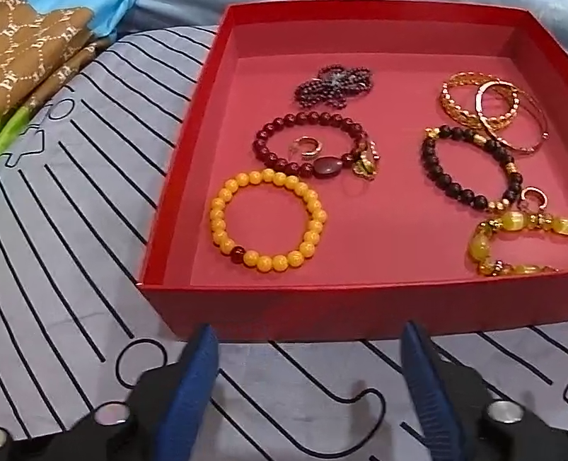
> depth of point [562, 239]
Use cm.
around 20.1 cm
> Kindly provide the distance between point [414, 33] and point [205, 7]. Use cm.
around 22.9 cm
> Give me the depth of point [205, 7]. Use cm.
around 41.1 cm
